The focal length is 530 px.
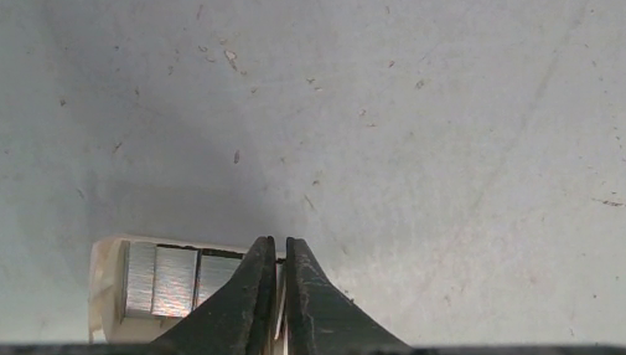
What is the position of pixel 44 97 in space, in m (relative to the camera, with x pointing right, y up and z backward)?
(-0.079, 0.023, -0.151)

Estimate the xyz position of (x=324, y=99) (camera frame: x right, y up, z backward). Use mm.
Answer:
(3, 23, -161)

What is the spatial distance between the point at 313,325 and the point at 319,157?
0.084 meters

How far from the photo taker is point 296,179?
165 millimetres

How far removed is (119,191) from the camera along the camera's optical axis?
0.159m

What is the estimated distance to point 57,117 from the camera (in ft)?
0.502

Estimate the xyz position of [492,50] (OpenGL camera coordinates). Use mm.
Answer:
(54, 38, -164)

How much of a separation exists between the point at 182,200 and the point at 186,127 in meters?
0.023

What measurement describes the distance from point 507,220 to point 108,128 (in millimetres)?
128

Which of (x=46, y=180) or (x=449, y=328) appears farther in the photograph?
(x=449, y=328)

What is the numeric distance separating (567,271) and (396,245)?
60 millimetres

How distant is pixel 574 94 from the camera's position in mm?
170

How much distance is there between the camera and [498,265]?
0.585 ft

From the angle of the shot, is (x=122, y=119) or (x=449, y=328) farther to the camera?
(x=449, y=328)

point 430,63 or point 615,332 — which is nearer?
point 430,63

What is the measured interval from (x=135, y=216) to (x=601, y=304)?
6.24 inches

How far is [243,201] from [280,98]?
0.033 m

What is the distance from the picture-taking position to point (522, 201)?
0.573 ft

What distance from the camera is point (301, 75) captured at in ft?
0.521

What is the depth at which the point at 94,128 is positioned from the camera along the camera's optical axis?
0.155m

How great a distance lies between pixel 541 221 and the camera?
17.7 cm
